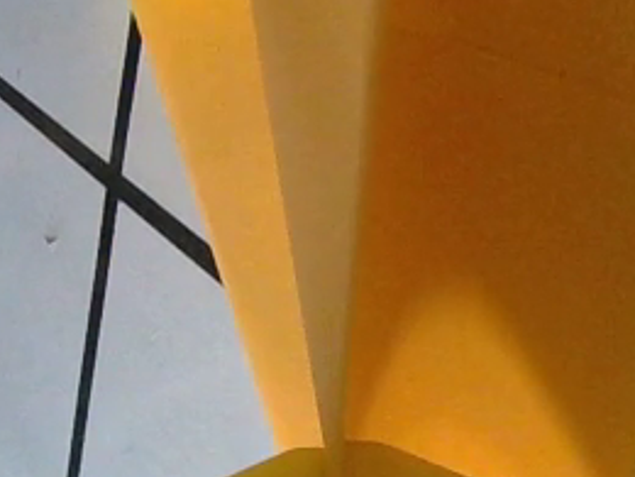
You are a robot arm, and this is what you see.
How far off is the surface at (128, 343) from whoever took this picture?
(a) 22cm (b) 10cm (c) 7cm (d) 15cm
(d) 15cm
How far off is the surface at (577, 226) from whoever took this picture?
(a) 2cm (b) 1cm (c) 8cm (d) 4cm
(c) 8cm
How far off is the surface at (247, 414) from whoever took this picture?
(a) 28cm (b) 13cm
(b) 13cm
How far off is the surface at (609, 140) from whoever took this picture?
(a) 17cm (b) 8cm
(b) 8cm
How far off is the surface at (30, 453) from whoever took this picture?
(a) 106cm (b) 59cm (c) 19cm (d) 33cm
(c) 19cm
How far off is the surface at (116, 441) from whoever took this picture?
(a) 25cm (b) 16cm
(b) 16cm
